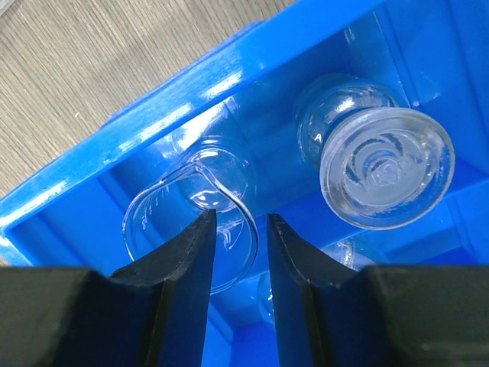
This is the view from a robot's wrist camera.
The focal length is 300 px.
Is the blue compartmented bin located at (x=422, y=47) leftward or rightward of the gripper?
Hmm, right.
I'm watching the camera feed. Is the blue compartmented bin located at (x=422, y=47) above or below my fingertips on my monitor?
The blue compartmented bin located at (x=422, y=47) appears above the fingertips in the photo.
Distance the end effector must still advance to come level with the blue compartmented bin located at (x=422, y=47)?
Looks like 0.033 meters.
